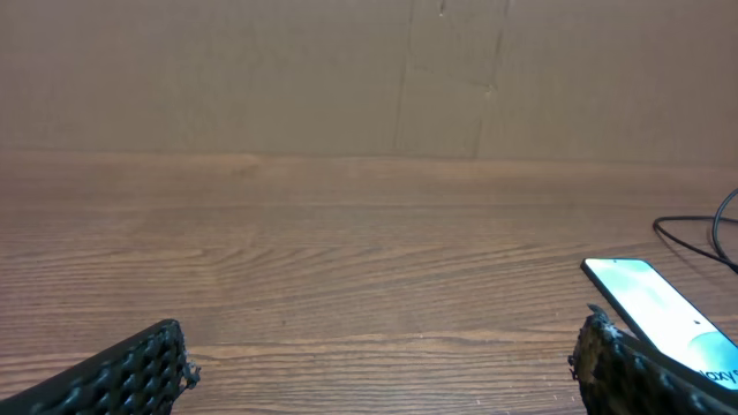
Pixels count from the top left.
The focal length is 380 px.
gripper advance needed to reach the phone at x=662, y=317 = 19.1 centimeters
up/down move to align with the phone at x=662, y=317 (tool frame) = down: 16.7 centimeters
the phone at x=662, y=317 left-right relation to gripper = right
